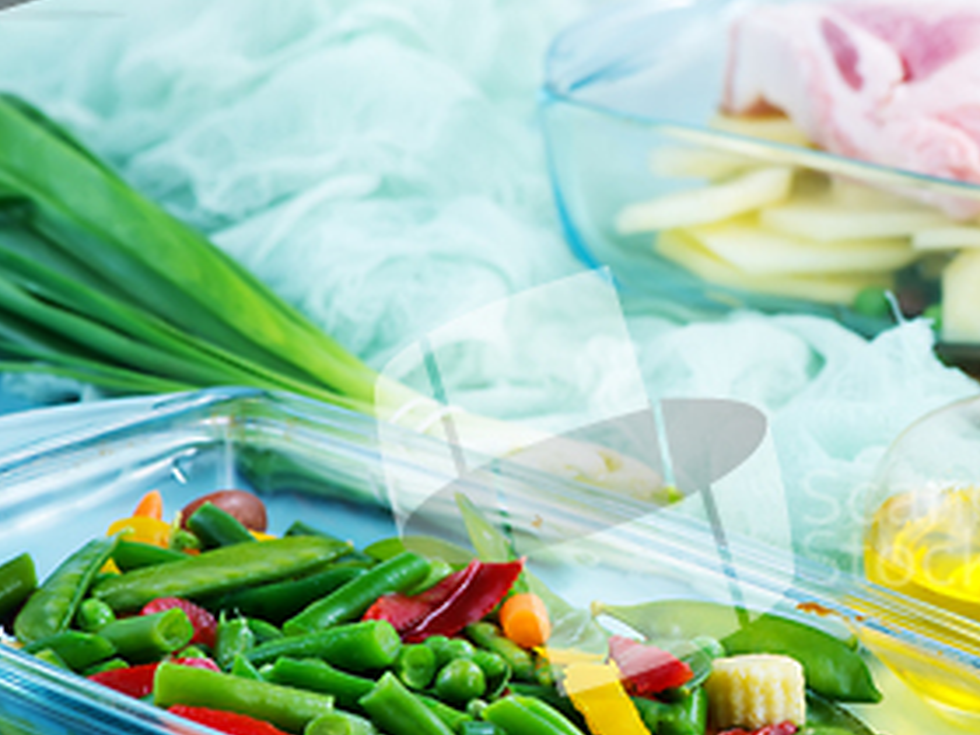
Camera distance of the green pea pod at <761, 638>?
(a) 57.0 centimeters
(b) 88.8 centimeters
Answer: (a) 57.0 centimeters
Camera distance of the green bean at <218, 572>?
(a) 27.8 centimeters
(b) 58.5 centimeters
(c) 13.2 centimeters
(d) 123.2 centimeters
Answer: (b) 58.5 centimeters
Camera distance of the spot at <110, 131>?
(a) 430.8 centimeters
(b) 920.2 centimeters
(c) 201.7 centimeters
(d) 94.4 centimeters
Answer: (d) 94.4 centimeters
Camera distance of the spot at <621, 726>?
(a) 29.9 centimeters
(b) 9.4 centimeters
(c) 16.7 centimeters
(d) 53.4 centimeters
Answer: (d) 53.4 centimeters
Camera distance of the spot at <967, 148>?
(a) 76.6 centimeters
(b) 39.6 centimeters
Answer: (a) 76.6 centimeters
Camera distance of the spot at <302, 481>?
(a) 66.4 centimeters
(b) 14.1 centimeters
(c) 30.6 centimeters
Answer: (a) 66.4 centimeters
